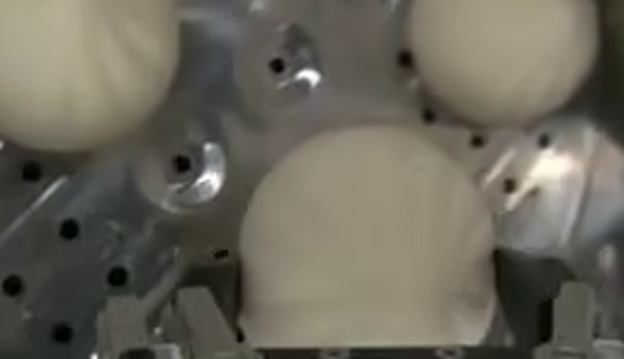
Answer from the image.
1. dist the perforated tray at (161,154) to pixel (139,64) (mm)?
Approximately 54mm.
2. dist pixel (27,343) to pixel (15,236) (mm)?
Approximately 35mm.
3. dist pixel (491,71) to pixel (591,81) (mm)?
Approximately 48mm.
